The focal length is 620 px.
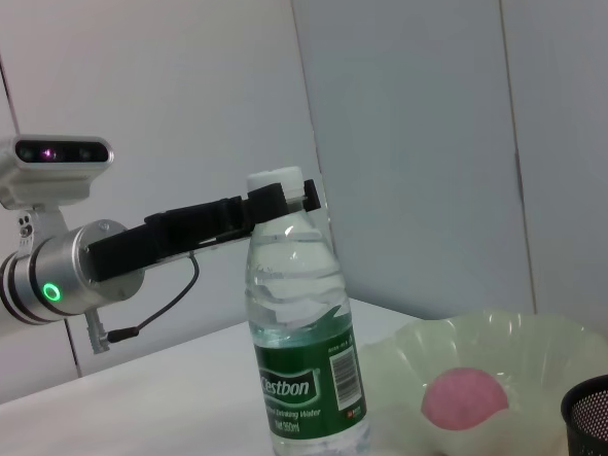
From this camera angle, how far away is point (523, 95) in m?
0.579

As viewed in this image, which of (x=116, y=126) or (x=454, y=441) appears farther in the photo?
(x=116, y=126)

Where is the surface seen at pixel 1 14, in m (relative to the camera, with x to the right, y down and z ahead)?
(-0.356, -0.251, 0.745)

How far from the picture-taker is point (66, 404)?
73.5 centimetres

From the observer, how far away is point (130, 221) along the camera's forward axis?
33.20 inches

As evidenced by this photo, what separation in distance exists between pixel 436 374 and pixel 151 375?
14.49 inches

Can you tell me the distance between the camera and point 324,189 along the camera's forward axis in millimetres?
980

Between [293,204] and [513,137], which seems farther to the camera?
[513,137]

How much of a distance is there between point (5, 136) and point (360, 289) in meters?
0.528

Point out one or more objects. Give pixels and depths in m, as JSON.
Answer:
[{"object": "fruit plate", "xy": [541, 339], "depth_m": 0.563}, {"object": "peach", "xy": [466, 398], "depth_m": 0.467}]

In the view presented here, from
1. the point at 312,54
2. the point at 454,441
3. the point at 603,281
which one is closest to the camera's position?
the point at 454,441

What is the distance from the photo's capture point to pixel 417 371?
1.947ft

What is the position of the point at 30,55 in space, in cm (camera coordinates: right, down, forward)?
(-33.0, -20.9, 76.5)

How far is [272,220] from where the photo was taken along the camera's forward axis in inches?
14.34

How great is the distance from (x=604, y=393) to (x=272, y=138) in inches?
26.04

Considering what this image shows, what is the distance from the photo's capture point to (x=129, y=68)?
0.823 m

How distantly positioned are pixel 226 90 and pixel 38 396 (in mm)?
470

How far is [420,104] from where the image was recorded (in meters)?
0.717
